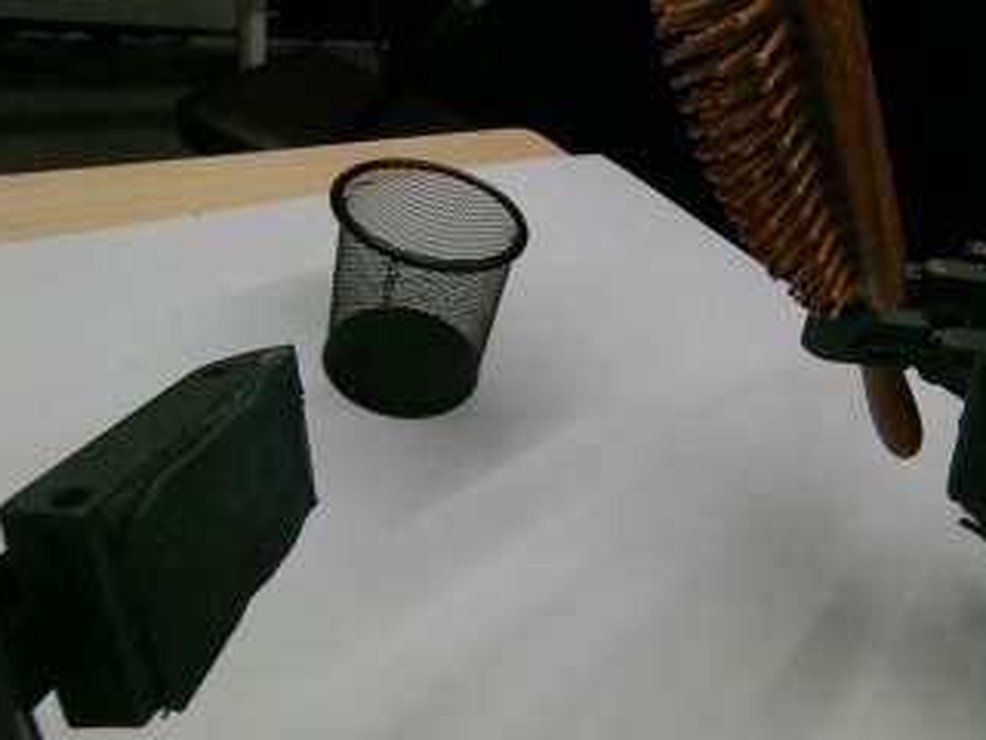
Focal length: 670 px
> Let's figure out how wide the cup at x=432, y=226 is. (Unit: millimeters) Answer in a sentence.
A grasp on the cup at x=432, y=226 requires a jaw opening of about 76 mm.
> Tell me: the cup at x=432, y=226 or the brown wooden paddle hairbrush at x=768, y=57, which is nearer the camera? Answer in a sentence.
In the comparison between the cup at x=432, y=226 and the brown wooden paddle hairbrush at x=768, y=57, the closer to the camera is the brown wooden paddle hairbrush.
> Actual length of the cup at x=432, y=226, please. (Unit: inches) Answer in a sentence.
In real life, the cup at x=432, y=226 is about 5.0 in long.
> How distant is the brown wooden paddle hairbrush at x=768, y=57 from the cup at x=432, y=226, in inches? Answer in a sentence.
distance from the cup at x=432, y=226 to the brown wooden paddle hairbrush at x=768, y=57 is roughly 9.1 in
